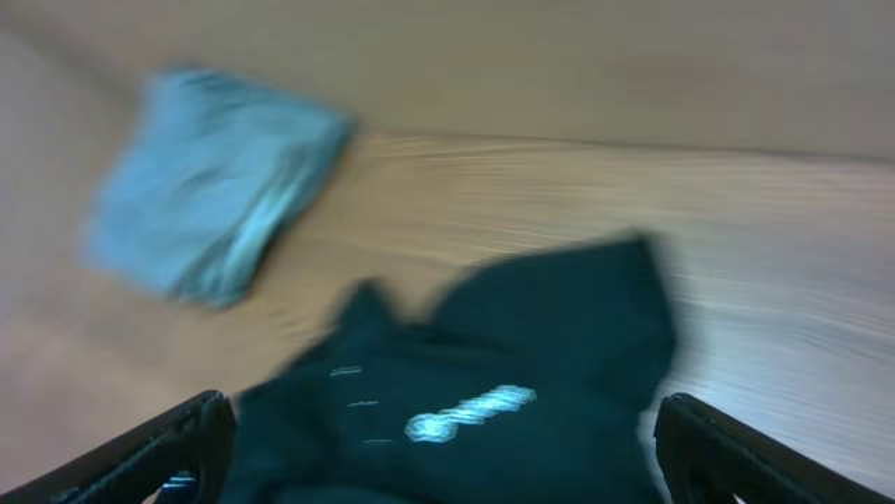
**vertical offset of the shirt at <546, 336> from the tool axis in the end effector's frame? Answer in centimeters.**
16.5 down

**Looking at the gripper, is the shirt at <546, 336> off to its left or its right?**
right

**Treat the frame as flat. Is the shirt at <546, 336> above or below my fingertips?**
above

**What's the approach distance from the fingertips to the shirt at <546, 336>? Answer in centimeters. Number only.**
26.2

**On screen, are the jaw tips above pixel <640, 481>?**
yes

